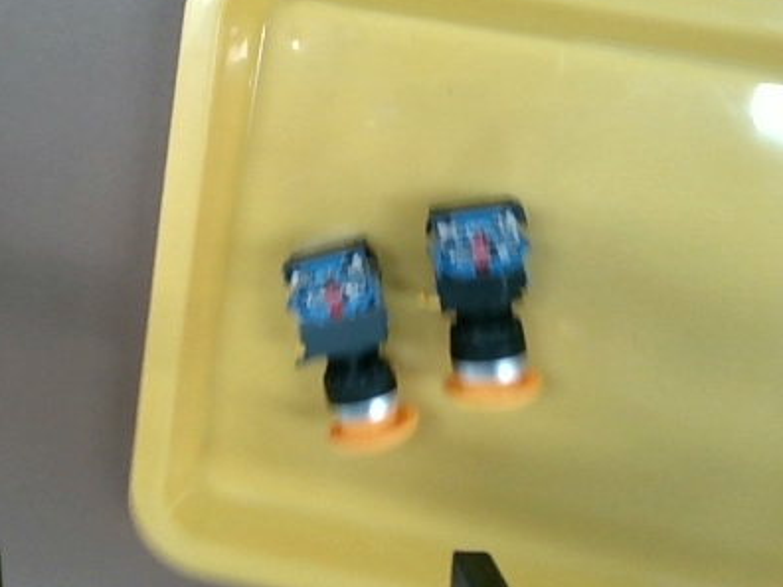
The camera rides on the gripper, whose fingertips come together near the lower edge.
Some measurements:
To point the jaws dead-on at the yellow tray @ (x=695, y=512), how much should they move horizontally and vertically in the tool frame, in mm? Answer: Right: 188 mm, down: 54 mm.
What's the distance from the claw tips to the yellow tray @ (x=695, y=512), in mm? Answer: 249 mm.
